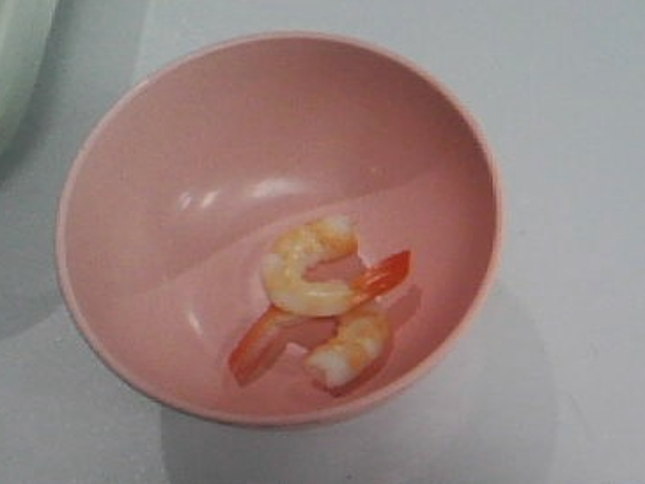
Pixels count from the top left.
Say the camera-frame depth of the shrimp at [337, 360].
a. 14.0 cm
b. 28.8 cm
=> b. 28.8 cm
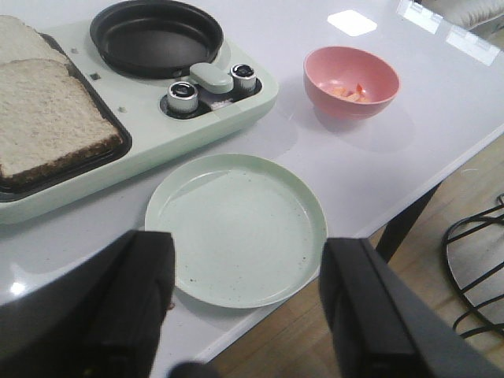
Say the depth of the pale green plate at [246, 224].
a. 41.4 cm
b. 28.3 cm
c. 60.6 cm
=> a. 41.4 cm
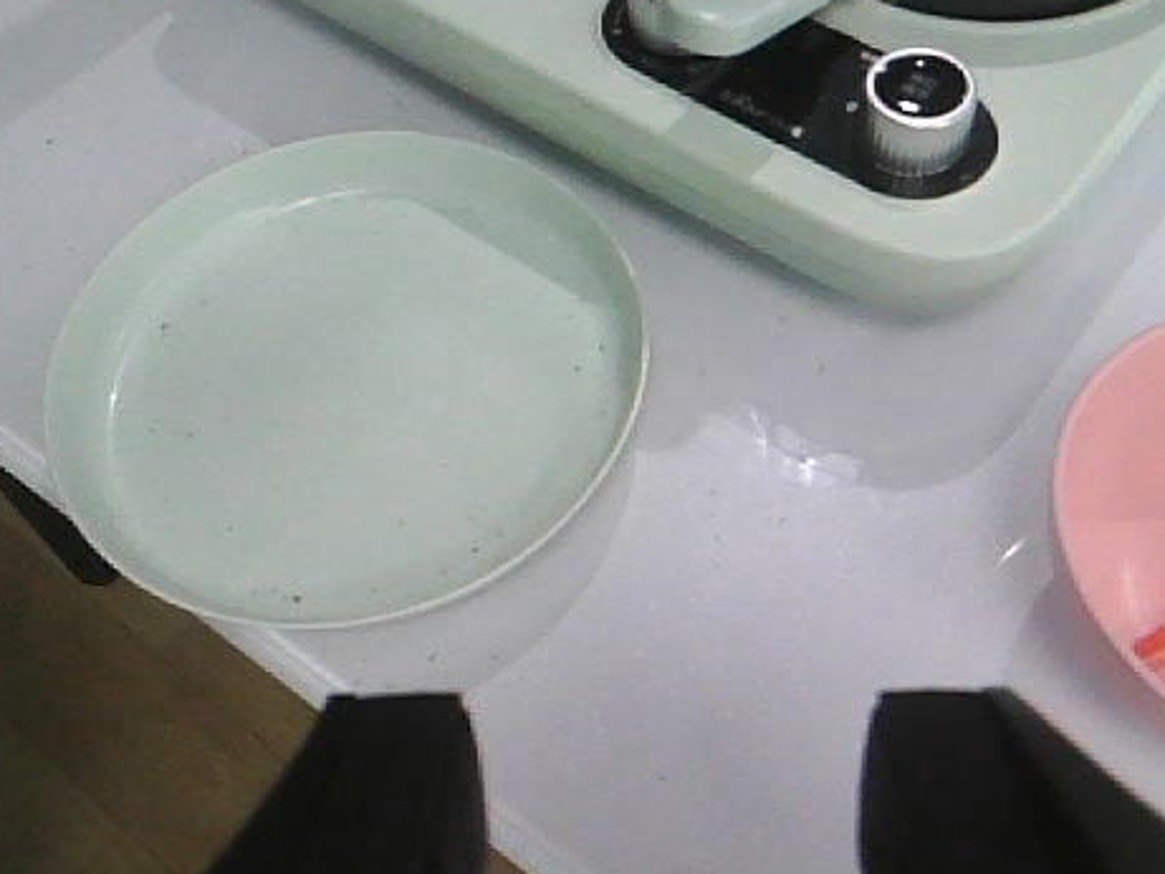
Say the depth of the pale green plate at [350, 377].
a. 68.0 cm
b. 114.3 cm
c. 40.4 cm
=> c. 40.4 cm
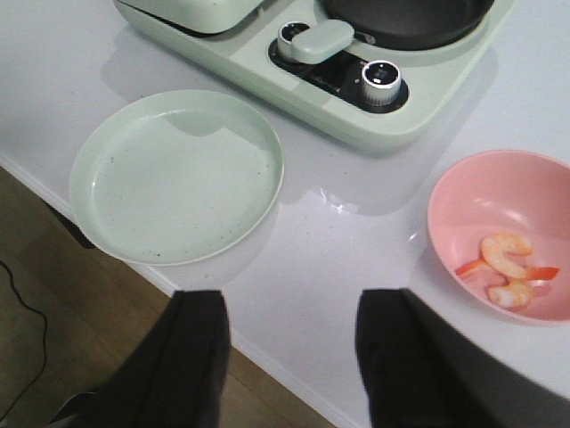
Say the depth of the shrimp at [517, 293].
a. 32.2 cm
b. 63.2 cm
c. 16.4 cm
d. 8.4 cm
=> a. 32.2 cm
